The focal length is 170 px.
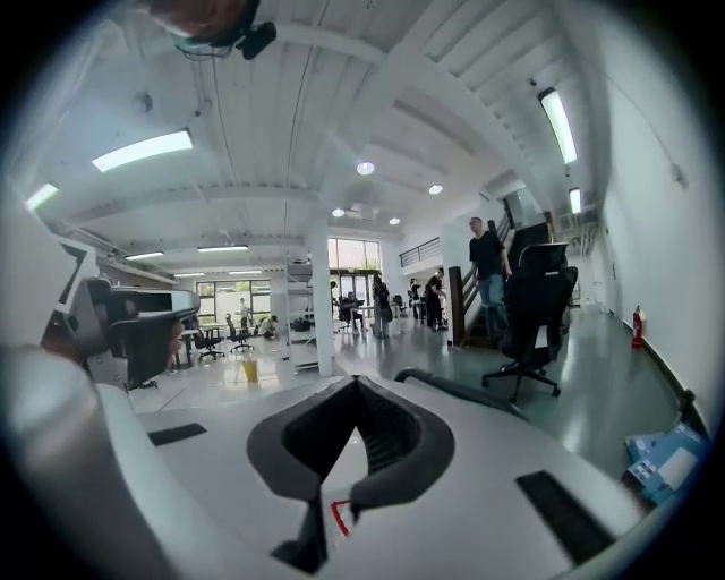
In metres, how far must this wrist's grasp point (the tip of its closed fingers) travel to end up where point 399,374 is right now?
0.575

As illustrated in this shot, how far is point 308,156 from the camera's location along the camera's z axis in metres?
1.655

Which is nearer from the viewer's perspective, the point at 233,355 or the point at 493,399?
the point at 493,399

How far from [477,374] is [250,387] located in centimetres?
284.9

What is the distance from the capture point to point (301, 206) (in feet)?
8.704

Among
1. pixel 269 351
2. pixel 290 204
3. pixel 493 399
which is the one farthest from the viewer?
pixel 269 351

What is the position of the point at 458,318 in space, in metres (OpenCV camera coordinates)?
(1.496, 0.374, 2.410)

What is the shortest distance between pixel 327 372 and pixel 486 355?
2.281 metres

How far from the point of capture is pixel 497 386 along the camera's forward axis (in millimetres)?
1090

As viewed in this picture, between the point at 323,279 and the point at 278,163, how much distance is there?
168.8 cm

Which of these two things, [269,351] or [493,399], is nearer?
[493,399]

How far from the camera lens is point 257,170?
1.692 meters

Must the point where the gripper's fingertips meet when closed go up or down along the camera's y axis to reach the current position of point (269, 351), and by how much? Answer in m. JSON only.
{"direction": "down", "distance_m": 1.423}

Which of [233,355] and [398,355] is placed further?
[233,355]

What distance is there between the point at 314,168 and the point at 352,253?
4.626 metres

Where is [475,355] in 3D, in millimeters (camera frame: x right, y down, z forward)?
(1498, 793, 1934)

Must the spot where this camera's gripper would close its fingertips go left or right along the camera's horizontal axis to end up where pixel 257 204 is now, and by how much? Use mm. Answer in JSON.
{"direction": "left", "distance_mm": 1670}

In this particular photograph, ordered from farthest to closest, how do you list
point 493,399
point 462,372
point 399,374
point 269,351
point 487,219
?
1. point 269,351
2. point 487,219
3. point 462,372
4. point 399,374
5. point 493,399

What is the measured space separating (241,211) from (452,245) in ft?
11.879

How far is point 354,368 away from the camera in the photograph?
6.739 ft

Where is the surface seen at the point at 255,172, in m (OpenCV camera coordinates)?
(-1.336, -1.552, 1.715)

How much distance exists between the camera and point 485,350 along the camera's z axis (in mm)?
2012

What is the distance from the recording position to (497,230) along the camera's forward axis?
11.043 ft

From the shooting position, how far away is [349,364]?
2.235 metres

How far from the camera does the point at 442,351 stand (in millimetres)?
2309

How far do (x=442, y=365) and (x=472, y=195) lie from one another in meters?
6.550

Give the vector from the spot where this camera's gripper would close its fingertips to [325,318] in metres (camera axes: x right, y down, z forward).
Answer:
(-0.522, 0.320, 2.466)
